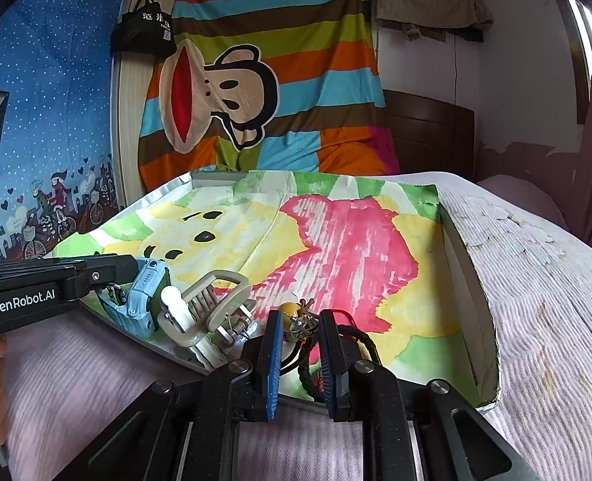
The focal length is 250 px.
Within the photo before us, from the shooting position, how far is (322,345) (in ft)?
0.309

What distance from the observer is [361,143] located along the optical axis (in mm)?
1133

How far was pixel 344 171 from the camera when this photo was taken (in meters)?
1.028

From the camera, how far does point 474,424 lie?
43 mm

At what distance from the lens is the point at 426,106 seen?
3.997 ft

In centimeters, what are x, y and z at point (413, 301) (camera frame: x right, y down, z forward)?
(9.1, 4.6, 17.7)

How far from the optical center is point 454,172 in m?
1.309

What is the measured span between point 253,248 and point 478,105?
176.4 cm

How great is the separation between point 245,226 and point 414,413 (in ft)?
0.788

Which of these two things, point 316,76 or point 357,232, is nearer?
point 357,232

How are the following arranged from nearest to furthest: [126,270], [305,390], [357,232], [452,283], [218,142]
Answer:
[305,390] < [126,270] < [452,283] < [357,232] < [218,142]

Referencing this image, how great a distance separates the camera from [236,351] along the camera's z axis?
0.127m

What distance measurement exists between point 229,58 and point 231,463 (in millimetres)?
1596

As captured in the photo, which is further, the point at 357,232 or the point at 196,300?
the point at 357,232

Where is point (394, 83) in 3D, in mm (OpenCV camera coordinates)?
(590, -953, 1236)

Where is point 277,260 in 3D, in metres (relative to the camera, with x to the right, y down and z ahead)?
(-0.017, 0.018, 0.222)

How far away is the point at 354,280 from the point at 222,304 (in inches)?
4.53

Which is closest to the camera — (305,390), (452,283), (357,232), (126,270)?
(305,390)

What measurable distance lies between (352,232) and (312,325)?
133mm

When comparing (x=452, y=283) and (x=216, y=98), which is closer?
(x=452, y=283)

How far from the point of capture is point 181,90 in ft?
3.474

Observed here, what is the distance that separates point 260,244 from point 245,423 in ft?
0.557

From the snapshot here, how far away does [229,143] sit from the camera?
3.688 feet
